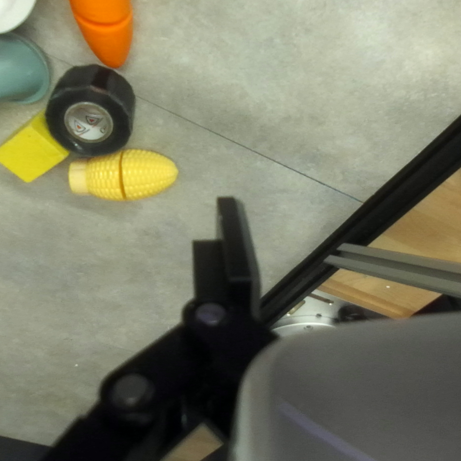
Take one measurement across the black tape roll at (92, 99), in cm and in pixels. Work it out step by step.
Actual size ≈ 5.3 cm
Opposite edges: (50, 96), (132, 123)
Size in pixels = √((132 - 50)² + (123 - 96)²) = 86 px
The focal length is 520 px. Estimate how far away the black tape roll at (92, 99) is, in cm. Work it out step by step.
Depth = focal length × actual size / size in pixels = 520 × 5.3 / 86 = 32.0 cm
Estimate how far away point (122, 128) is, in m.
0.34
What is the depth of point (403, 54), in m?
0.33
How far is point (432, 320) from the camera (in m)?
0.08
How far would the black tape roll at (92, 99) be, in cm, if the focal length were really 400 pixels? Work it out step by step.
Depth = focal length × actual size / size in pixels = 400 × 5.3 / 86 = 24.7 cm
